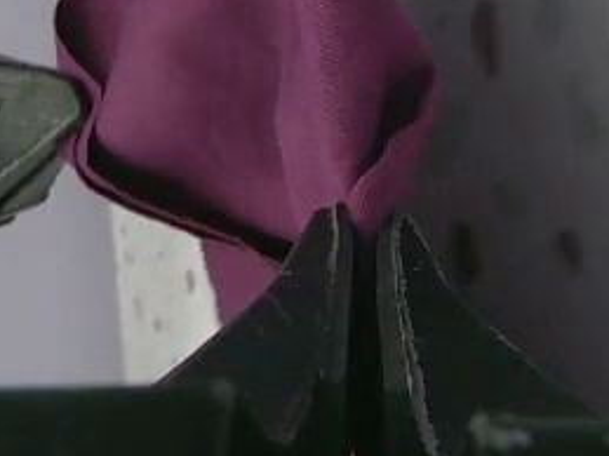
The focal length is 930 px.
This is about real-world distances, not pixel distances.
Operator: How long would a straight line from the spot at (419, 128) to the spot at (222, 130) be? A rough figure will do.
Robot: 12 centimeters
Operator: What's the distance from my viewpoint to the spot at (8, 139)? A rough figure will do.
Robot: 33 centimeters
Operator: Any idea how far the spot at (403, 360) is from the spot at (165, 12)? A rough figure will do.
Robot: 17 centimeters
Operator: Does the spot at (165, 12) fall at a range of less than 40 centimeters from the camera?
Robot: yes
